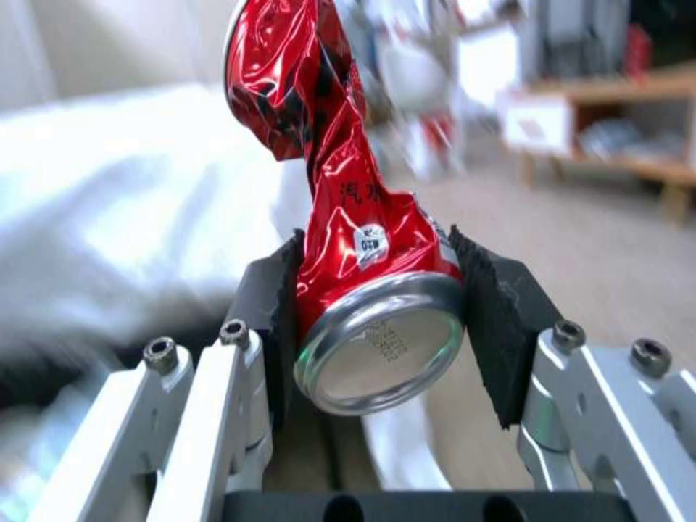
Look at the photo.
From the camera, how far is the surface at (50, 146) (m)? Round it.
around 0.4 m

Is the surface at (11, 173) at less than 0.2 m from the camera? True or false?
false

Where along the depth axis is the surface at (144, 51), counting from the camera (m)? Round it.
around 2.9 m

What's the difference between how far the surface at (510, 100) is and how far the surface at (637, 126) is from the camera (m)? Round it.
around 0.4 m

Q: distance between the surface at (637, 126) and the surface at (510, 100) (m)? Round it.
around 0.6 m

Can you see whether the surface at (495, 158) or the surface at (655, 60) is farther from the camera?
the surface at (495, 158)

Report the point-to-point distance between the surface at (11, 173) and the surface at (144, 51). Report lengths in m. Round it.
around 3.1 m

